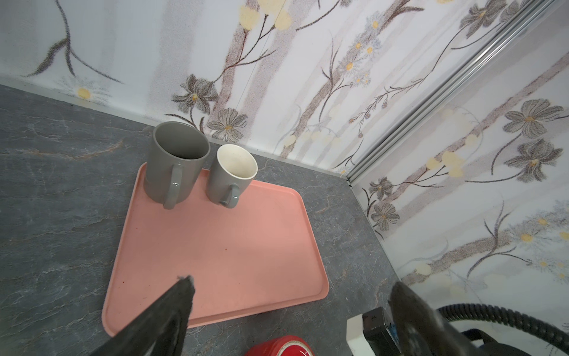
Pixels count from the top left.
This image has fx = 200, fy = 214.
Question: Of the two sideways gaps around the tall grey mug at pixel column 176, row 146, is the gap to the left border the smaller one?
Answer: yes

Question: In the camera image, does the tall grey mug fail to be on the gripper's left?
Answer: no

